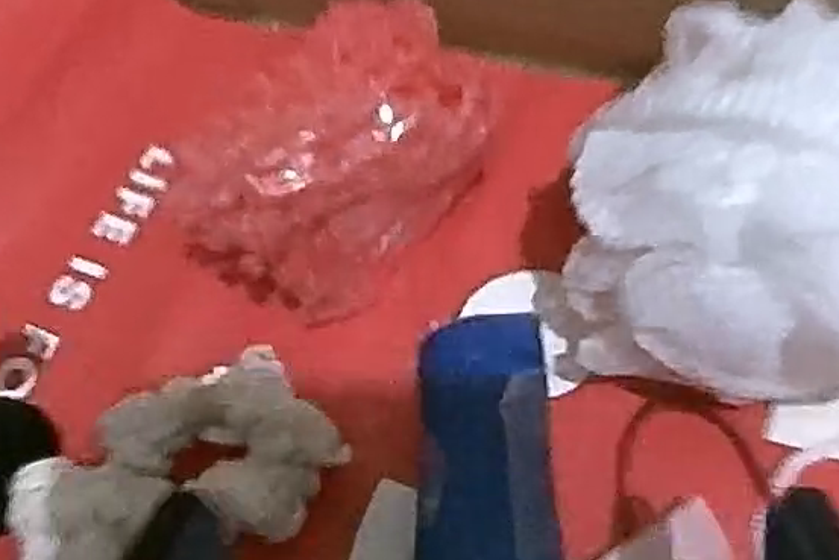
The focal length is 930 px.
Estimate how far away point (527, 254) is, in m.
0.214
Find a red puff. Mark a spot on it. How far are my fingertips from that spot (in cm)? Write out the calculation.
Where the fingertips would meet: at (497, 519), depth: about 12.9 cm
Red puff: at (348, 151), depth: about 17.8 cm
Forward = object depth - fingertip depth = 17.8 - 12.9 = 4.9 cm
Right of the fingertips: about -2.8 cm
Down from the fingertips: about -5.8 cm
Total distance = sqrt(forward^2 + right^2 + down^2) = sqrt(4.9^2 + (-2.8)^2 + (-5.8)^2) = 8.1 cm
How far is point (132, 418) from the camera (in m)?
0.180
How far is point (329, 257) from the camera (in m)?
0.189
